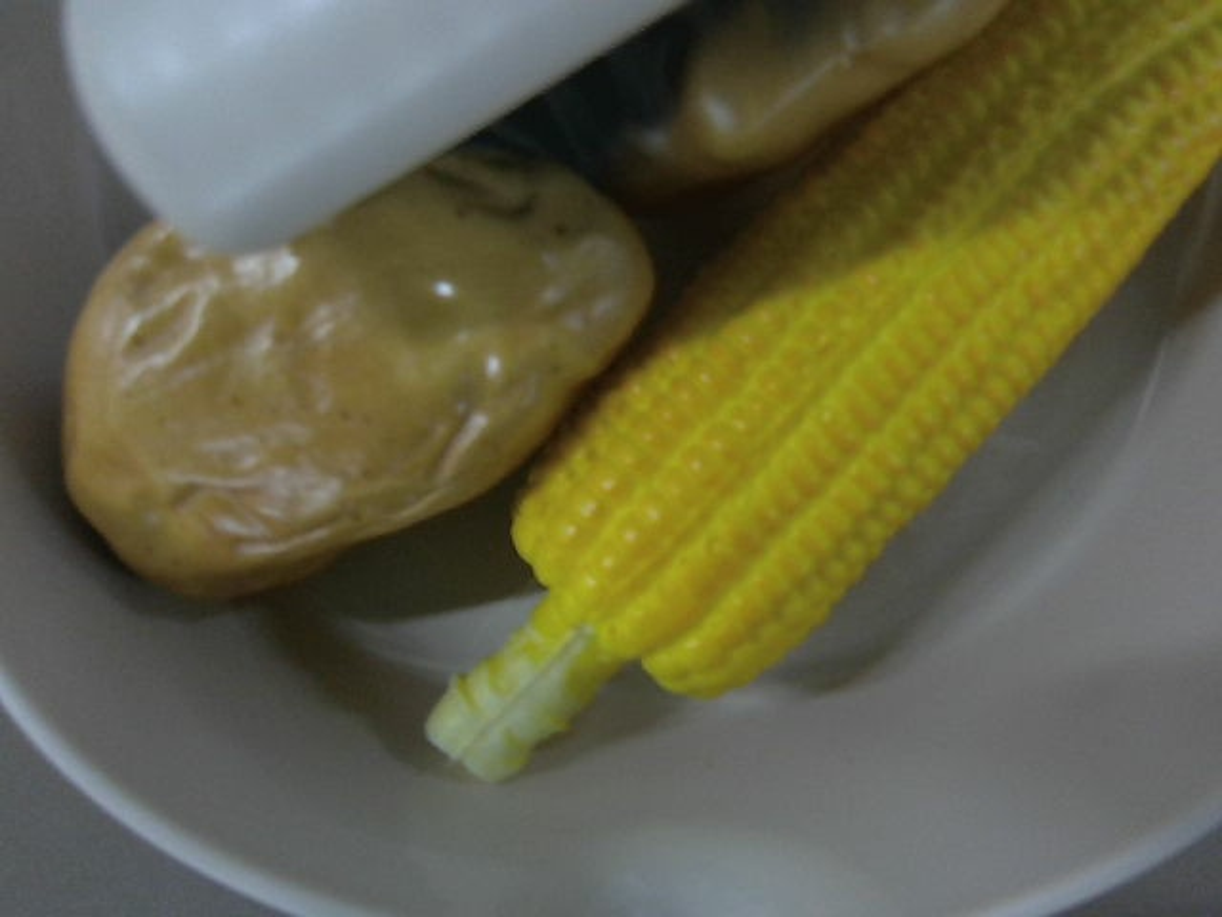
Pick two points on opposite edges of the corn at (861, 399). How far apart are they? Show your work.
Physical size ≈ 4.7 cm
Edges: (717, 270), (950, 479)
Size in the image = √((950 − 717)² + (479 − 270)²) = 313 px
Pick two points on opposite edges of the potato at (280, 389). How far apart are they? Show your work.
Physical size ≈ 8.7 cm
Edges: (64, 441), (649, 303)
Size in the image = √((649 − 64)² + (441 − 303)²) = 601 px
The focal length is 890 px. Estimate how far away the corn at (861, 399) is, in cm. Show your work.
Distance = focal length × physical size / size in the image = 890 × 4.7 / 313 = 13.4 cm
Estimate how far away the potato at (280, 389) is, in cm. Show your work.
Distance = focal length × physical size / size in the image = 890 × 8.7 / 601 = 12.9 cm
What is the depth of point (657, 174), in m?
0.131
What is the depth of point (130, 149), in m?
0.098
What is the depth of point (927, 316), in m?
0.127
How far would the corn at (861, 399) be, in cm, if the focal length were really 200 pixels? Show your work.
Distance = focal length × physical size / size in the image = 200 × 4.7 / 313 = 3.0 cm
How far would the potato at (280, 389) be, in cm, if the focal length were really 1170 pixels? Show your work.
Distance = focal length × physical size / size in the image = 1170 × 8.7 / 601 = 16.9 cm
